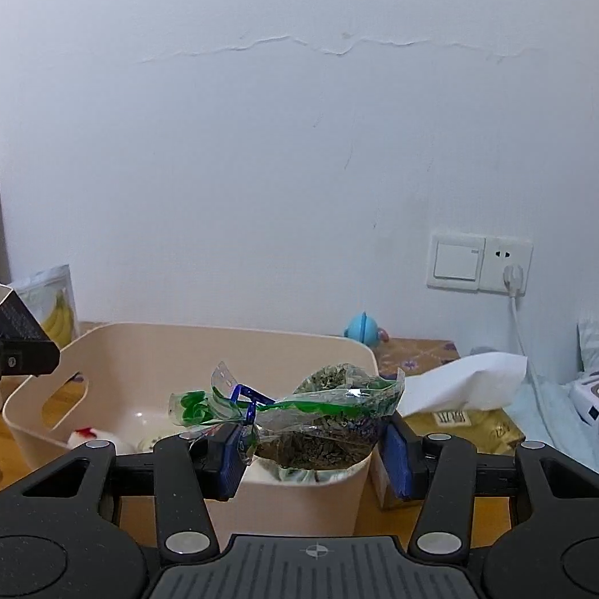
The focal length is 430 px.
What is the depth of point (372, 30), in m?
0.50
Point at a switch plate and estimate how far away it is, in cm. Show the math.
Location: (454, 255)
Edges: (453, 289), (458, 234)
Size in the image = sqrt((458 - 453)**2 + (289 - 234)**2) = 55 px
Actual size ~ 8.5 cm
Depth = focal length * actual size / size in the image = 430 * 8.5 / 55 = 66.5 cm
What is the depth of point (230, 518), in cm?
23.5
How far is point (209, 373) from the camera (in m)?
0.43
